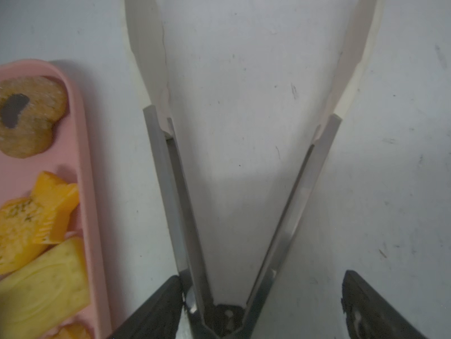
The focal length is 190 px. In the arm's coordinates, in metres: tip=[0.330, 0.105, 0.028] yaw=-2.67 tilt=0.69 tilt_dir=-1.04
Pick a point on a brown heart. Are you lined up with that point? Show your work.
Brown heart: pixel (23, 115)
Spot straight below the gripper: (256, 277)
Gap right in the picture ≈ -0.144 m
Gap up in the picture ≈ 0.088 m
Picture right, in the arm's axes = (cos(yaw), sin(yaw)) = (cos(-2.67), sin(-2.67)) = (-0.891, -0.454)
Picture up, in the arm's axes = (-sin(yaw), cos(yaw)) = (0.454, -0.891)
Move = gap right · picture right + gap up · picture up = -0.144 · (-0.891, -0.454) + 0.088 · (0.454, -0.891) = (0.168, -0.013) m
New position = tip + move = (0.330, 0.105) + (0.168, -0.013) = (0.498, 0.092) m
Distance to move = √(0.168² + (-0.013)²) = 0.169 m
Lined up (within 0.02 m)? 0.169 ≥ 0.02, so no
